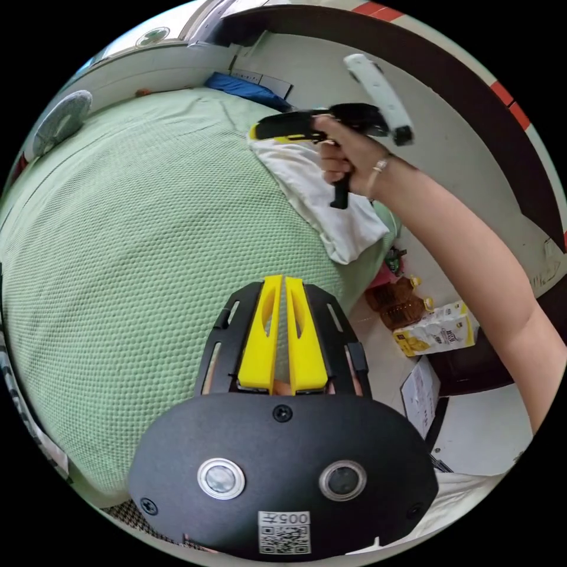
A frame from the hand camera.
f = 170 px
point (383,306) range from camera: 1.065m
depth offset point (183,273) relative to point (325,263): -0.116m
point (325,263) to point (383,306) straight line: 1.013m
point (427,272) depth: 0.844m
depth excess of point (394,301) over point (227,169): 0.722m
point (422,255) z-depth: 0.821m
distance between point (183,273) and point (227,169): 0.233m
